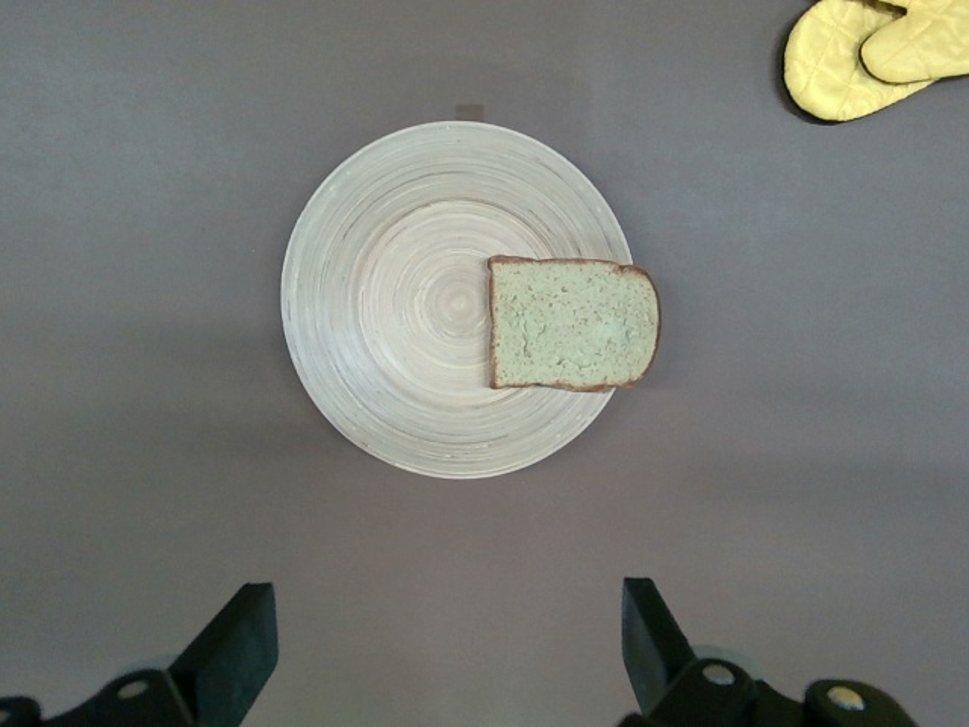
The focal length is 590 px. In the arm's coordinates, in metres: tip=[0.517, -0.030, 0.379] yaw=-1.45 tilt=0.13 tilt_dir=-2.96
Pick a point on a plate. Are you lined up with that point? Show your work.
Plate: at (395, 238)
Going straight down, the gripper lands at: (474, 349)
Offset right in the image: about -0.067 m
Offset up in the image: about 0.101 m
Image right, in the arm's axes = (cos(yaw), sin(yaw)) = (cos(-1.45), sin(-1.45)) = (0.121, -0.993)
Image up, in the arm's axes = (-sin(yaw), cos(yaw)) = (0.993, 0.121)
Move = offset right * image right + offset up * image up = -0.067 * (0.121, -0.993) + 0.101 * (0.993, 0.121) = (0.092, 0.079) m
New position = tip + move = (0.517, -0.030) + (0.092, 0.079) = (0.609, 0.049) m
Distance to move = sqrt(0.092^2 + 0.079^2) = 0.121 m
Lined up (within 0.02 m)? 0.121 >= 0.02, so no
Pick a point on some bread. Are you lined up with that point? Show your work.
Bread: at (573, 321)
Going straight down, the gripper lands at: (474, 349)
Offset right in the image: about 0.083 m
Offset up in the image: about 0.030 m
Image right, in the arm's axes = (cos(yaw), sin(yaw)) = (cos(-1.45), sin(-1.45)) = (0.121, -0.993)
Image up, in the arm's axes = (-sin(yaw), cos(yaw)) = (0.993, 0.121)
Move = offset right * image right + offset up * image up = 0.083 * (0.121, -0.993) + 0.030 * (0.993, 0.121) = (0.040, -0.079) m
New position = tip + move = (0.517, -0.030) + (0.040, -0.079) = (0.557, -0.109) m
Distance to move = sqrt(0.040^2 + (-0.079)^2) = 0.089 m
Lined up (within 0.02 m)? 0.089 >= 0.02, so no
